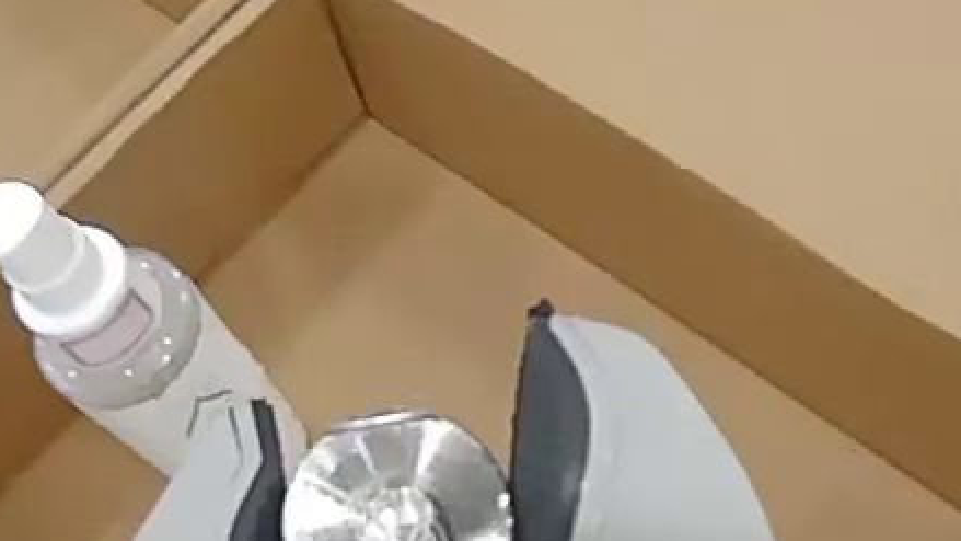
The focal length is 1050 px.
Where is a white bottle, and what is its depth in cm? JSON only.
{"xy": [134, 349], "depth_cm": 22.6}
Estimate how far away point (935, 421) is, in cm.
25.0
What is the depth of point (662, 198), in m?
0.269
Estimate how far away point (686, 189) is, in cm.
26.0
